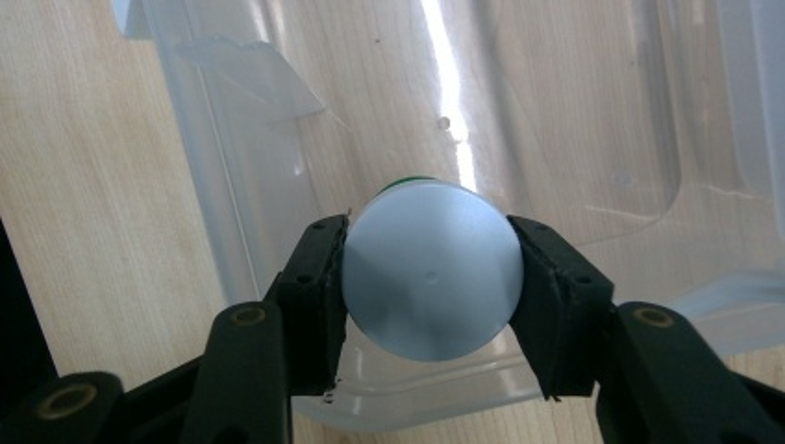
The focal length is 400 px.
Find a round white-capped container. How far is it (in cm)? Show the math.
Position in the image: (430, 269)
Endpoints: (433, 180), (433, 361)
Span in pixels = 361 - 180 = 181 px
Real span: about 3.9 cm
Depth = focal length * real span / span in pixels = 400 * 3.9 / 181 = 8.6 cm
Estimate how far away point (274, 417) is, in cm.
4.9
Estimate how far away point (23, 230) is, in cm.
19.6
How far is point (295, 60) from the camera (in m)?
0.186
